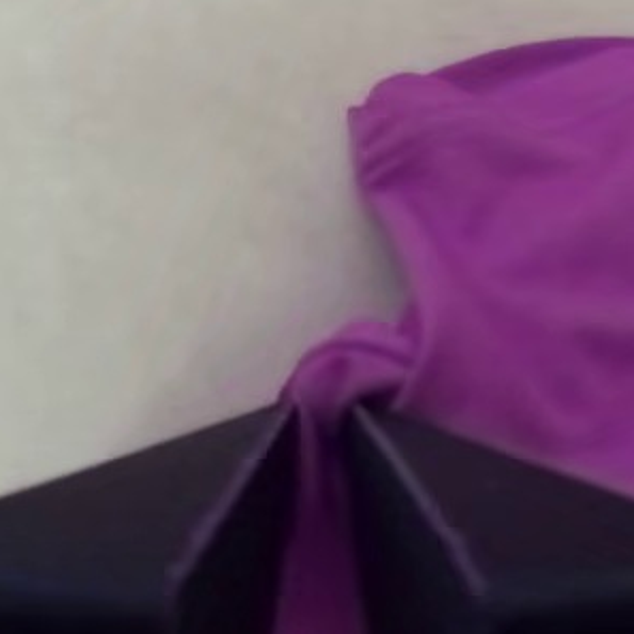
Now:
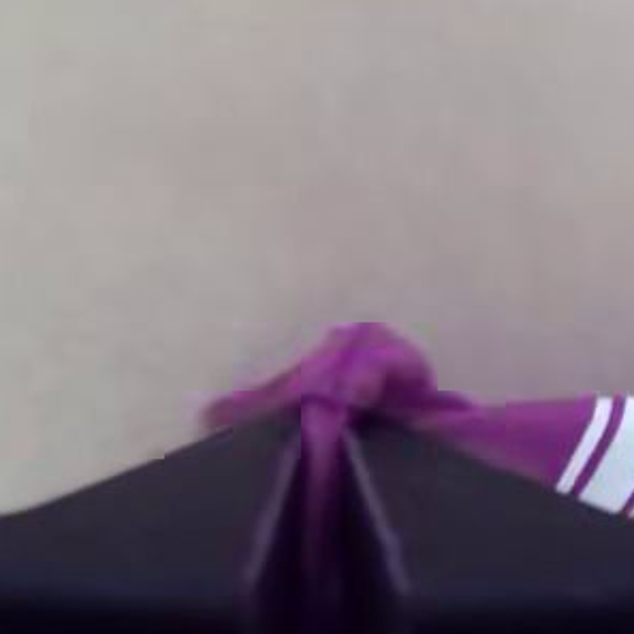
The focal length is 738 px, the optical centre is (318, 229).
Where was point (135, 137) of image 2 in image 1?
out of view
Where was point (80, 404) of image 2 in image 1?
[19, 207]
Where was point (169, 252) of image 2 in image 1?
[87, 20]
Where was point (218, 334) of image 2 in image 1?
[156, 82]
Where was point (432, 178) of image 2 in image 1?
out of view
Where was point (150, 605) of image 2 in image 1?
on the gripper
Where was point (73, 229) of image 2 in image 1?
out of view
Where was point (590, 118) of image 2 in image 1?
out of view
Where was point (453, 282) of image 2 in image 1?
out of view
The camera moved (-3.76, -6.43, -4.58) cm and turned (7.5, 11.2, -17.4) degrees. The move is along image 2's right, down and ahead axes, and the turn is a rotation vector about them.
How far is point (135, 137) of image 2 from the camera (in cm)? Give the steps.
In image 1: out of view, so can't triangulate
Estimated depth ≈ 24.5 cm
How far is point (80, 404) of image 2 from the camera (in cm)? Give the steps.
In image 1: (19, 207)
Lens distortion: too large to triangulate
Estimated depth ≈ 21.0 cm
